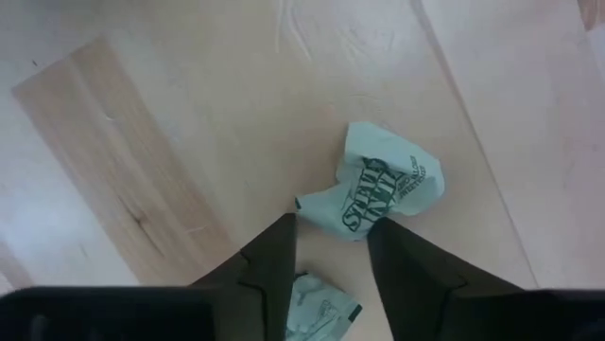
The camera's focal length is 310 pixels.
<question>Which side would I find the green-and-white wrapper near [388, 192] on relative to my fingers, left or right?
A: right
B: left</question>
<answer>A: right</answer>
